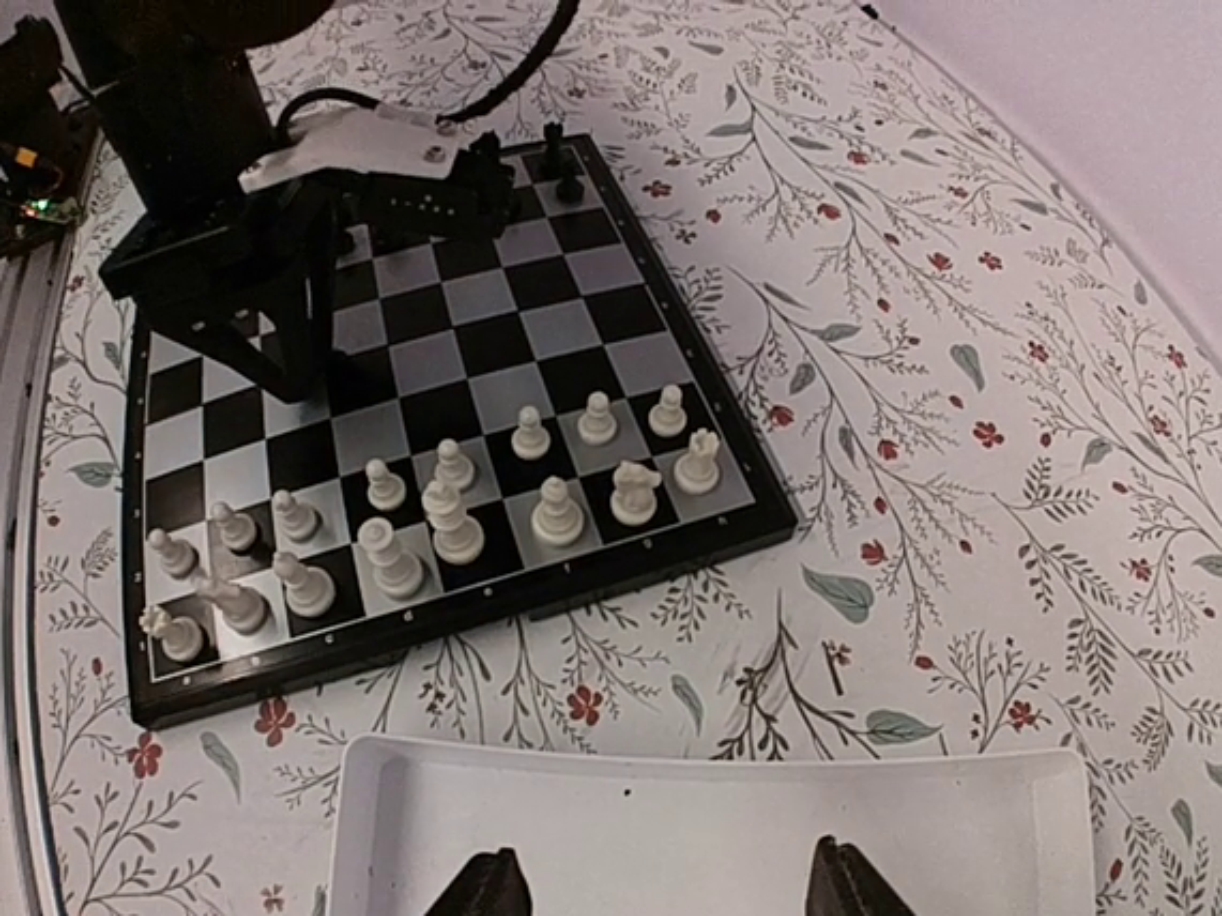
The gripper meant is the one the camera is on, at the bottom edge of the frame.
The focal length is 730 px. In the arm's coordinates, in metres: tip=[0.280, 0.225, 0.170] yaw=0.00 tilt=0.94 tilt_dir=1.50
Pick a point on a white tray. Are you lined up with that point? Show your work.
White tray: at (662, 865)
Spot straight below the gripper: (620, 877)
Offset right in the image ≈ 0.015 m
Offset up in the image ≈ 0.004 m
Image right, in the arm's axes = (cos(yaw), sin(yaw)) = (cos(0.00), sin(0.00)) = (1.000, 0.000)
Image up, in the arm's axes = (-sin(yaw), cos(yaw)) = (0.000, 1.000)
Move = offset right × image right + offset up × image up = 0.015 × (1.000, 0.000) + 0.004 × (0.000, 1.000) = (0.015, 0.004) m
Target = tip + move = (0.280, 0.225) + (0.015, 0.004) = (0.295, 0.229) m
Distance to move = √(0.015² + 0.004²) = 0.016 m
Lined up (within 0.02 m)? 0.016 < 0.02, so yes
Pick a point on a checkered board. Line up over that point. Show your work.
Checkered board: at (459, 332)
Spot straight below the gripper: (620, 877)
Offset right in the image ≈ -0.075 m
Offset up in the image ≈ 0.229 m
Image right, in the arm's axes = (cos(yaw), sin(yaw)) = (cos(0.00), sin(0.00)) = (1.000, 0.000)
Image up, in the arm's axes = (-sin(yaw), cos(yaw)) = (0.000, 1.000)
Move = offset right × image right + offset up × image up = -0.075 × (1.000, 0.000) + 0.229 × (0.000, 1.000) = (-0.075, 0.229) m
Target = tip + move = (0.280, 0.225) + (-0.075, 0.229) = (0.205, 0.454) m
Distance to move = √((-0.075)² + 0.229²) = 0.241 m
Lined up before moving (within 0.02 m)? 0.241 ≥ 0.02, so no
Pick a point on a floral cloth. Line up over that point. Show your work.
Floral cloth: at (1058, 546)
Spot straight below the gripper: (620, 877)
Offset right in the image ≈ 0.210 m
Offset up in the image ≈ 0.132 m
Image right, in the arm's axes = (cos(yaw), sin(yaw)) = (cos(0.00), sin(0.00)) = (1.000, 0.000)
Image up, in the arm's axes = (-sin(yaw), cos(yaw)) = (0.000, 1.000)
Move = offset right × image right + offset up × image up = 0.210 × (1.000, 0.000) + 0.132 × (0.000, 1.000) = (0.210, 0.132) m
Target = tip + move = (0.280, 0.225) + (0.210, 0.132) = (0.490, 0.357) m
Distance to move = √(0.210² + 0.132²) = 0.248 m
Lined up before moving (within 0.02 m)? 0.248 ≥ 0.02, so no
